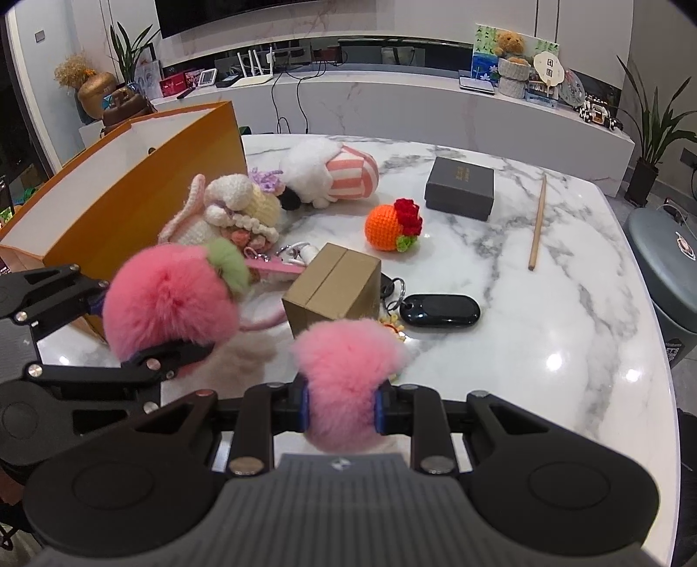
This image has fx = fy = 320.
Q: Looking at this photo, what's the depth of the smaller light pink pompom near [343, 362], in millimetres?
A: Roughly 113 mm.
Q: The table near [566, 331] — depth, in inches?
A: Roughly 9.2 in.
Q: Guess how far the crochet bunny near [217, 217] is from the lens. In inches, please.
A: Roughly 10.3 in.
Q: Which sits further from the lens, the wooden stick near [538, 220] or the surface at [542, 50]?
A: The surface at [542, 50].
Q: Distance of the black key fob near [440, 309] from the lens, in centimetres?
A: Roughly 24.4 cm.
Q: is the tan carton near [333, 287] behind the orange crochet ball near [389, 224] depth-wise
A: No.
